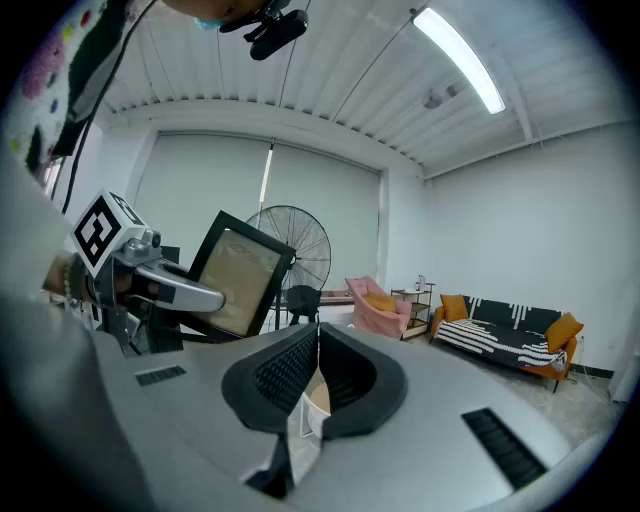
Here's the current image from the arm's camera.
Q: Distance of the spot at pixel (202, 271) from camera < 0.3 m? True or false?
A: true
Q: Would the spot at pixel (394, 204) be more than 5 m from the camera in this shot? True or false?
A: false
Q: the depth at the spot at pixel (434, 207)?
A: roughly 2.37 m
